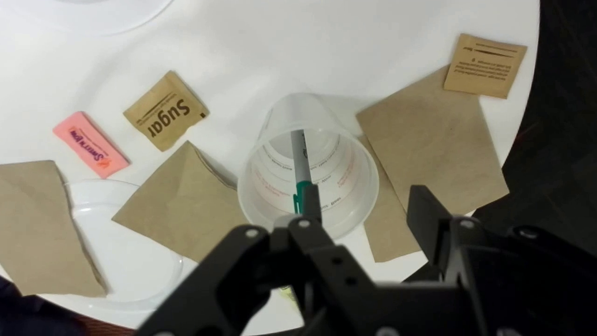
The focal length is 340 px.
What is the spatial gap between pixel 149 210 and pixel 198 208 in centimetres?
4.7

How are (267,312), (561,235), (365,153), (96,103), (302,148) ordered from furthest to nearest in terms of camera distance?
(561,235) > (267,312) > (96,103) > (302,148) > (365,153)

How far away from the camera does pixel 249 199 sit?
0.242 m

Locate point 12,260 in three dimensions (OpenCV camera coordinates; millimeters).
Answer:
(-309, 98, 367)

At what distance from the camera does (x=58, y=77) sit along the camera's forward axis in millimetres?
286

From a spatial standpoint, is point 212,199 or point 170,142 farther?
point 212,199

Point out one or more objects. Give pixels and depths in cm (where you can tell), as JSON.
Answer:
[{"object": "green pen", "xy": [301, 168], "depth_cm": 26.3}, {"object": "clear cup", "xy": [322, 161]}]

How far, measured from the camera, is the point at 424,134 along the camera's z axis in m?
0.330

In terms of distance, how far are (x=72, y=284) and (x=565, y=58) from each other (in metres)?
1.362

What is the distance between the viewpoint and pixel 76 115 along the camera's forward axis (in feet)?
0.987

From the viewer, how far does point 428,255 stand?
0.464 feet

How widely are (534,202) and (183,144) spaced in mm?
1448

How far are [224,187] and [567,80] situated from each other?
124.0 centimetres

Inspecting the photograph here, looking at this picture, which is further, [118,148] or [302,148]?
[118,148]

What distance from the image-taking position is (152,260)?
0.378 meters

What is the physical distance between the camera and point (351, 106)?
0.313 metres

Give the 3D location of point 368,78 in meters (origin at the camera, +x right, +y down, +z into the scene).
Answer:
(0.059, -0.080, 0.302)

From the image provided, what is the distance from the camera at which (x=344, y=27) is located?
28.0 centimetres
